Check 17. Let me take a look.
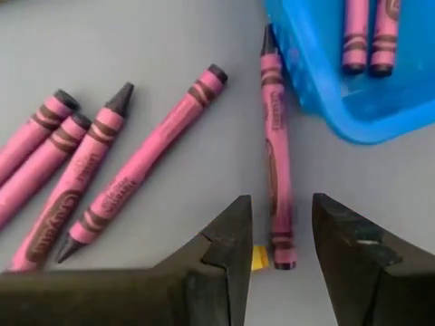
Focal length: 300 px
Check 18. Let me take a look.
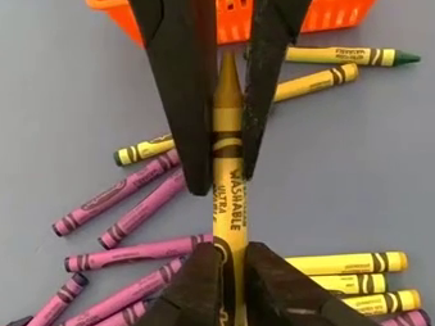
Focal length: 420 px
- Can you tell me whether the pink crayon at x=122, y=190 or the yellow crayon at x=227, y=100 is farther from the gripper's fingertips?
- the pink crayon
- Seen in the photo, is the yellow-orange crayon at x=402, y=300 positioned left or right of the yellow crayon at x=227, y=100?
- right
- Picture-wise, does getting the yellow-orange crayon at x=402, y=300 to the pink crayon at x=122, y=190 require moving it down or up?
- up
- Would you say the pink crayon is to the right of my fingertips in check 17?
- no
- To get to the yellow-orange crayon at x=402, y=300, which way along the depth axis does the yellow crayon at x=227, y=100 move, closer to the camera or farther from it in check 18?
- farther
